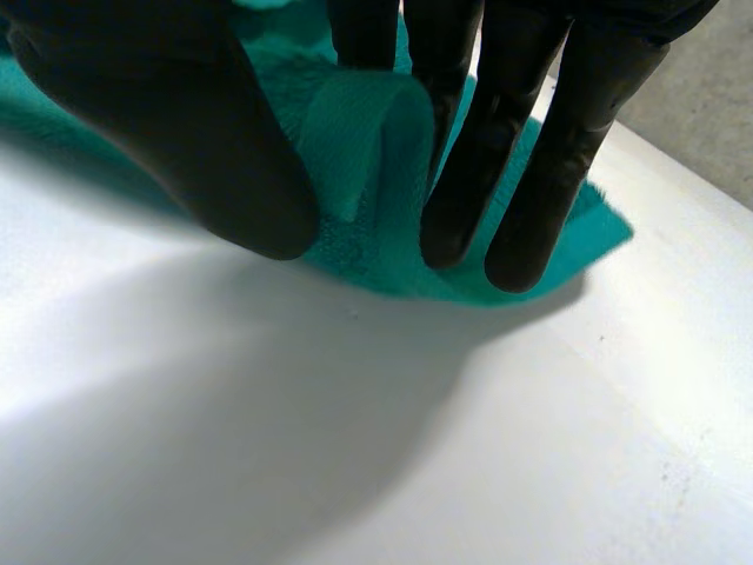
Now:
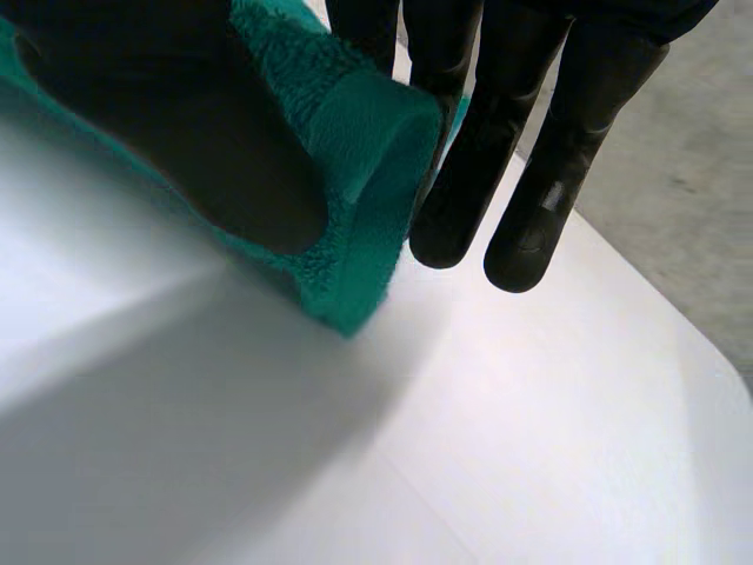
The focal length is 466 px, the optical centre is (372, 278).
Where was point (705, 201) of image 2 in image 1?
out of view
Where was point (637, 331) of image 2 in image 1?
out of view
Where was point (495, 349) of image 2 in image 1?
out of view
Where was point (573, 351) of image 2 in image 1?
out of view
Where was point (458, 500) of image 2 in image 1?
out of view
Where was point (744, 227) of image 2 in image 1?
out of view
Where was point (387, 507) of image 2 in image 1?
out of view
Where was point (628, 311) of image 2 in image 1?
out of view
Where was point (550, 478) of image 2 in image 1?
out of view
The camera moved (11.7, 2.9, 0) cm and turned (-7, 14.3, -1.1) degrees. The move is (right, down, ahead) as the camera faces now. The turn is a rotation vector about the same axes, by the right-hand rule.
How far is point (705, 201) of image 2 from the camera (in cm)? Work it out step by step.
Same point in image 1: out of view, so can't triangulate
Estimated depth ≈ 55.8 cm
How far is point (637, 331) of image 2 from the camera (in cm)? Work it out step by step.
Same point in image 1: out of view, so can't triangulate
Estimated depth ≈ 44.9 cm
